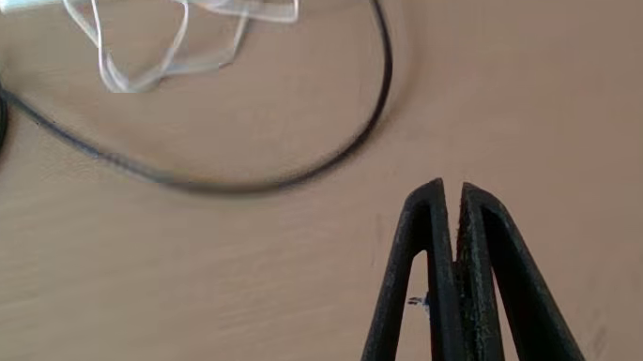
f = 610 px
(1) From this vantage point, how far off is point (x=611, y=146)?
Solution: 33.8cm
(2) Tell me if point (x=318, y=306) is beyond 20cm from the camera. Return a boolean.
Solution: True
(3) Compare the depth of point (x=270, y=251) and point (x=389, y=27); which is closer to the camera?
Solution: Point (x=270, y=251)
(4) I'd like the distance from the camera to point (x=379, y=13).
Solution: 43.0cm
